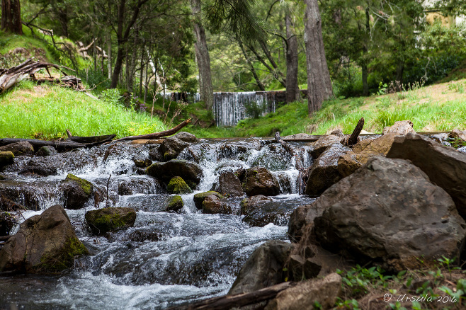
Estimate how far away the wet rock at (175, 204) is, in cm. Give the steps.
Opposite edges: (166, 204), (183, 204)
Actual size ≈ 29.4 cm
Apparent size = 183 − 166 = 17 px
Focal length ≈ 350 px
Distance from the camera = focal length × actual size ÷ apparent size = 350 × 29.4 ÷ 17 = 605.3 cm
